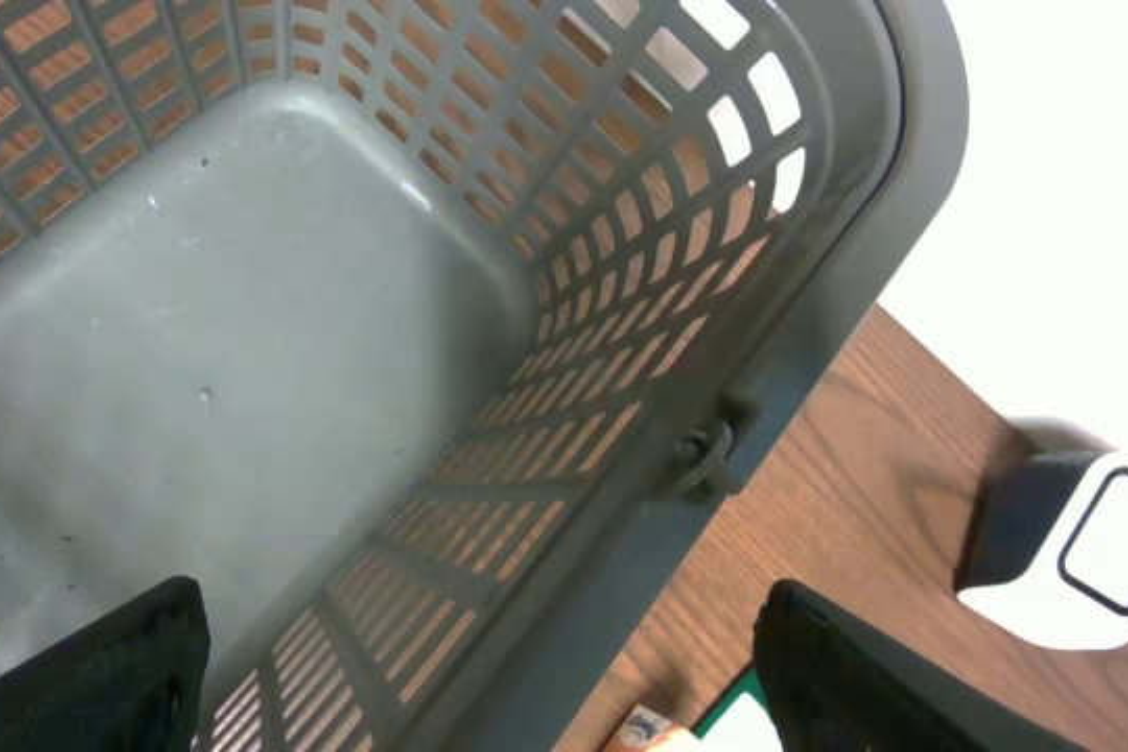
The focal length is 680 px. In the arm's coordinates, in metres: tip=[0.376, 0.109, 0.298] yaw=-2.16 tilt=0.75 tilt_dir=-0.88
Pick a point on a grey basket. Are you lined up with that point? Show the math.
Grey basket: pixel (316, 372)
Spot straight below the gripper: (336, 570)
Error right in the picture ~ -0.016 m
Error up in the picture ~ 0.106 m
Picture right, in the arm's axes = (cos(yaw), sin(yaw)) = (cos(-2.16), sin(-2.16)) = (-0.556, -0.831)
Picture up, in the arm's axes = (-sin(yaw), cos(yaw)) = (0.831, -0.556)
Move = error right * picture right + error up * picture up = -0.016 * (-0.556, -0.831) + 0.106 * (0.831, -0.556) = (0.097, -0.046) m
Target = tip + move = (0.376, 0.109) + (0.097, -0.046) = (0.473, 0.063) m
Distance to move = sqrt(0.097**2 + (-0.046)**2) = 0.107 m
Lined up (within 0.02 m)? 0.107 >= 0.02, so no
